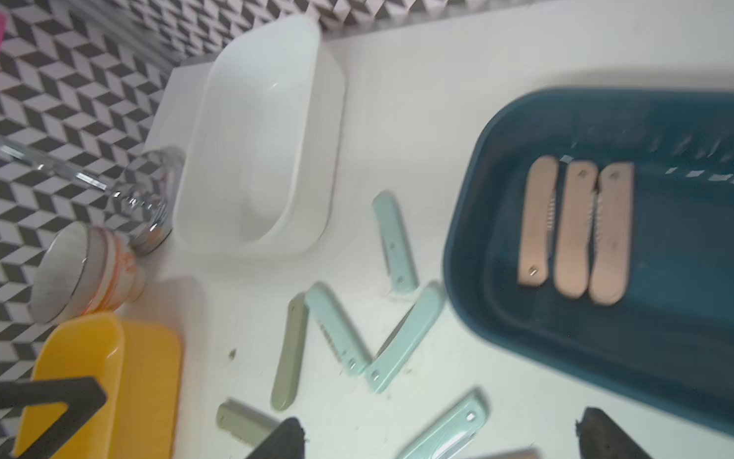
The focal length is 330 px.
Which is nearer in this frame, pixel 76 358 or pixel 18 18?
pixel 76 358

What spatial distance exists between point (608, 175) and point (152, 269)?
1.716ft

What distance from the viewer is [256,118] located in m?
0.450

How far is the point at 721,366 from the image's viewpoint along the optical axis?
0.174 m

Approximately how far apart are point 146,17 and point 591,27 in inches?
24.50

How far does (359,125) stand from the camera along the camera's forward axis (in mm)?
373

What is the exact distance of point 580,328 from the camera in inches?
8.56

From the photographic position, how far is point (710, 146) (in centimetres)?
18.0

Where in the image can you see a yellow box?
(97, 423)

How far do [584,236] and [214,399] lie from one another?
14.73 inches

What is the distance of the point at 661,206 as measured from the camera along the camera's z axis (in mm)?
213

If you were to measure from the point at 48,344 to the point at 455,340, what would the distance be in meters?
0.460

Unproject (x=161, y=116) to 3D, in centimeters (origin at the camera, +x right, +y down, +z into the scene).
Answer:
(-33.0, -17.1, 59.9)

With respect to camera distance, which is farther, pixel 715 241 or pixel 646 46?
pixel 646 46

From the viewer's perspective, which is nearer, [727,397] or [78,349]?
[727,397]

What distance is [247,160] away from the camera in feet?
1.431

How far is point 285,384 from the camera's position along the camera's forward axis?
315mm

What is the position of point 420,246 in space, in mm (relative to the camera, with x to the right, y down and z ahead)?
(51, 15, 296)
